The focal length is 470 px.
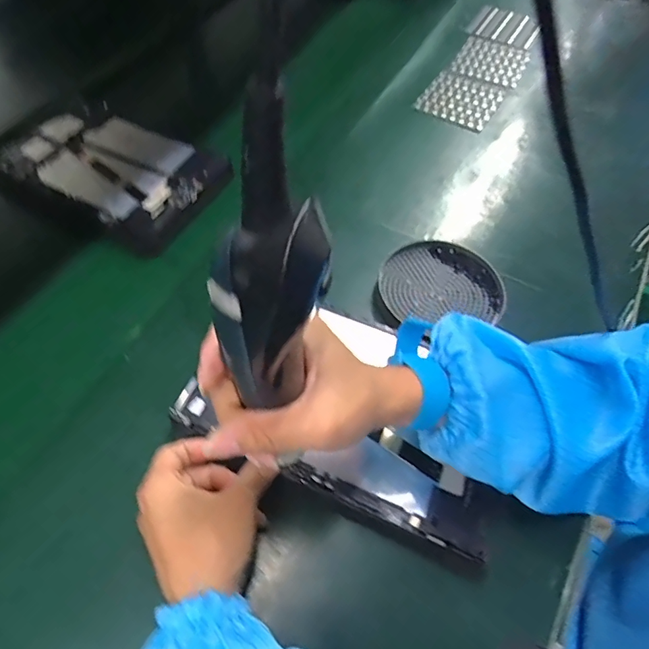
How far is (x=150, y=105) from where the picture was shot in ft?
3.972

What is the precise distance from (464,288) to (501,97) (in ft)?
1.059

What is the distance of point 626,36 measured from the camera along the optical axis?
68.8 centimetres

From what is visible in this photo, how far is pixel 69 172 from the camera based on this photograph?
503 mm

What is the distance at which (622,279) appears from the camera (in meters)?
0.484

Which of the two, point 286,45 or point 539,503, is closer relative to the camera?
point 539,503

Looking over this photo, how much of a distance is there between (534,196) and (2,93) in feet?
4.015

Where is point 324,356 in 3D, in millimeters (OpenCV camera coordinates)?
(-1, 16, 235)

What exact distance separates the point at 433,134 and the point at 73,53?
993 millimetres

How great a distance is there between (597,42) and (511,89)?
0.522 feet

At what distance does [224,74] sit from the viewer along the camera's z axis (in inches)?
44.56

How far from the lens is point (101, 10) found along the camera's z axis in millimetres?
1055

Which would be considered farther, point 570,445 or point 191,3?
point 191,3

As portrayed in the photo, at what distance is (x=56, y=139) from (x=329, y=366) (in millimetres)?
484

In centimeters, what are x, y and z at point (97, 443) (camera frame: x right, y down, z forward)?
(-22.0, 11.5, 43.6)

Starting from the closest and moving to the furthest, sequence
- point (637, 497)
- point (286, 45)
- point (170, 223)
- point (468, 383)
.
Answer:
point (468, 383), point (637, 497), point (170, 223), point (286, 45)

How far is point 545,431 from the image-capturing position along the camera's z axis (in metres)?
0.299

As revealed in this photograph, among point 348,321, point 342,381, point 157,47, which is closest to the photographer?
point 342,381

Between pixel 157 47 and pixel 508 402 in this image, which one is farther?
pixel 157 47

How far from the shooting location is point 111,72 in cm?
115.1

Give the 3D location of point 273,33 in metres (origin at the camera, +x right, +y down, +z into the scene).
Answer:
(-0.110, -0.617, 1.005)

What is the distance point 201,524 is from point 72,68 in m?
1.266

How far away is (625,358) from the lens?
301 mm
